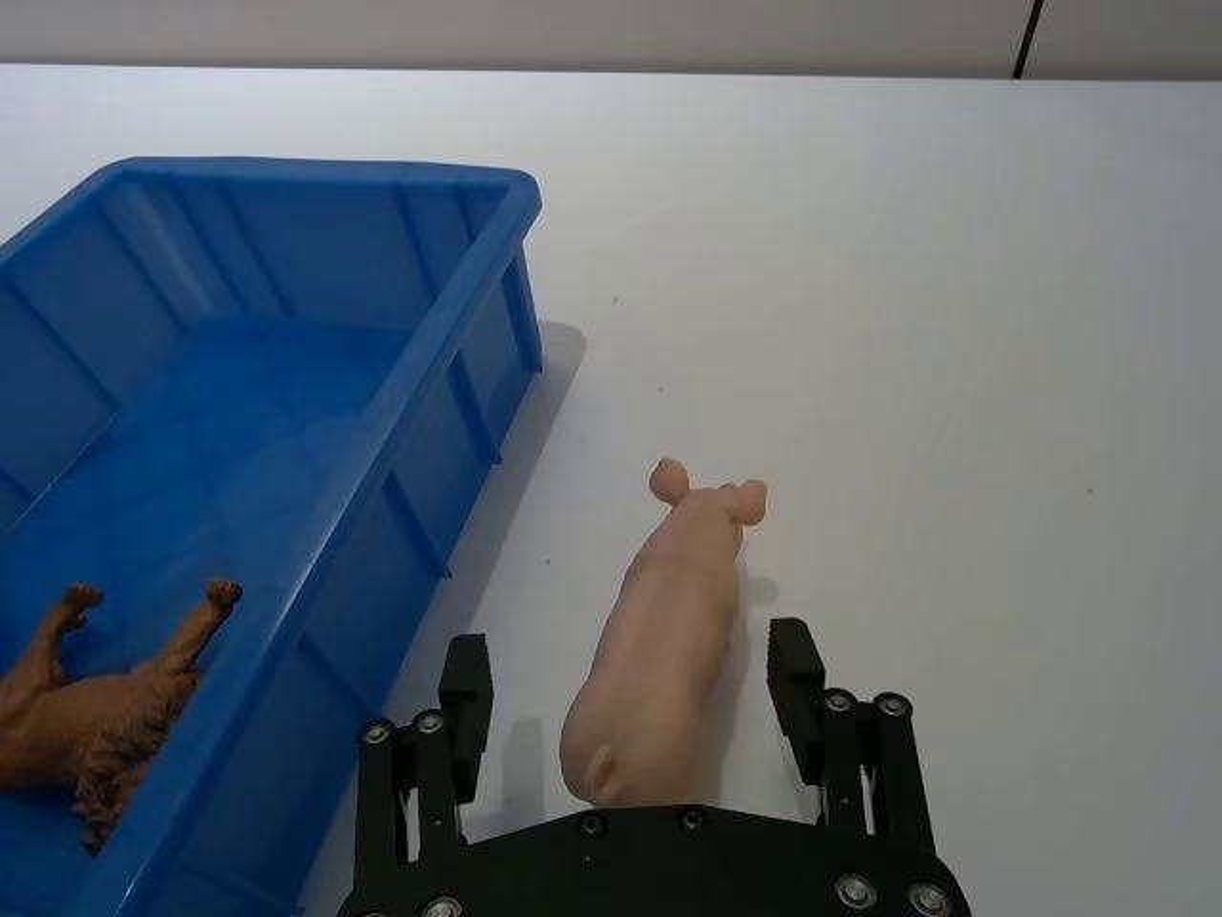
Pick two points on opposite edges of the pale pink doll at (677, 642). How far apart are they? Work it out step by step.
Physical size ≈ 2.8 cm
Endpoints: (603, 624), (725, 655)
Size in the image = sqrt((725 - 603)^2 + (655 - 624)^2) = 126 px
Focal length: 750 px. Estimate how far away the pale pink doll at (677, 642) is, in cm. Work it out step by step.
Depth = focal length * physical size / size in the image = 750 * 2.8 / 126 = 16.7 cm
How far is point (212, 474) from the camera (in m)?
0.271
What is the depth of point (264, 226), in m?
0.288
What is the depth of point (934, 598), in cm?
21.5
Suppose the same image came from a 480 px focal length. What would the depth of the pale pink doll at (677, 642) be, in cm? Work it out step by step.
Depth = focal length * physical size / size in the image = 480 * 2.8 / 126 = 10.7 cm
